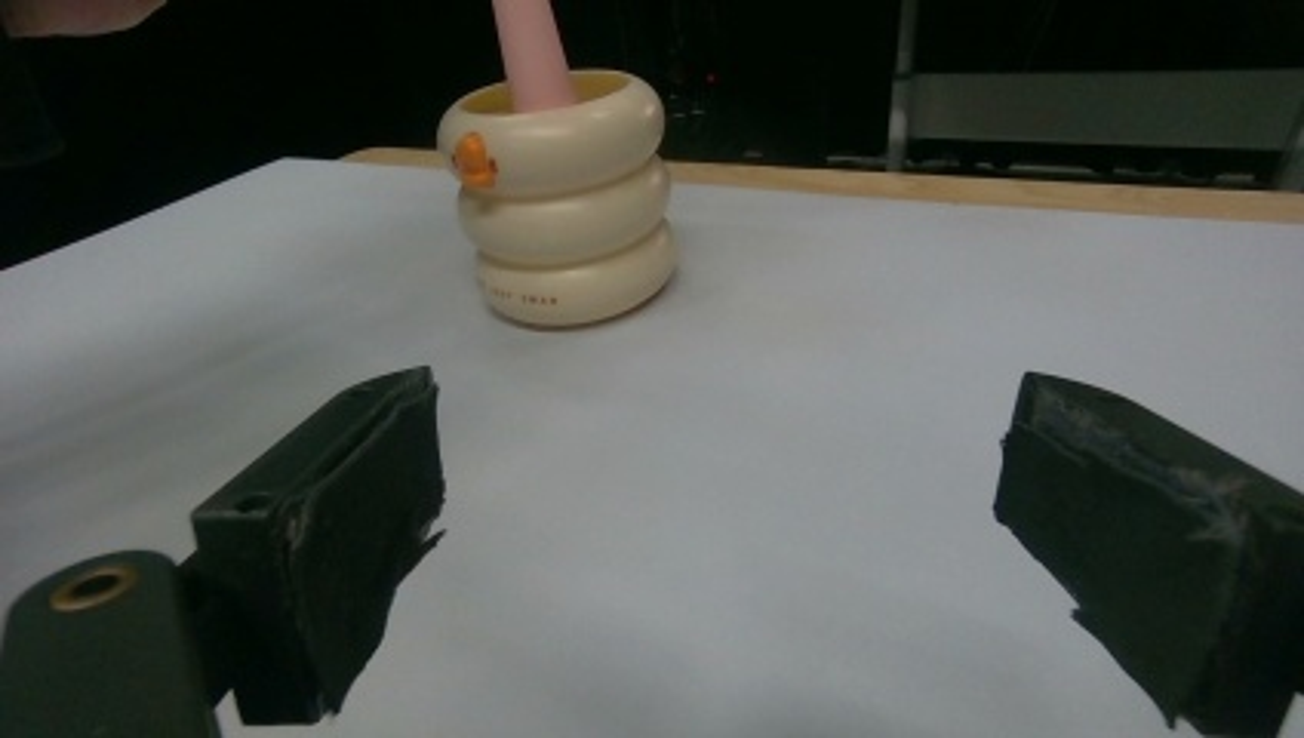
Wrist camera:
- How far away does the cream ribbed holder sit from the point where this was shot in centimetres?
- Approximately 28.2 cm
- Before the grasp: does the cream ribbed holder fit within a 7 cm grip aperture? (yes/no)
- No
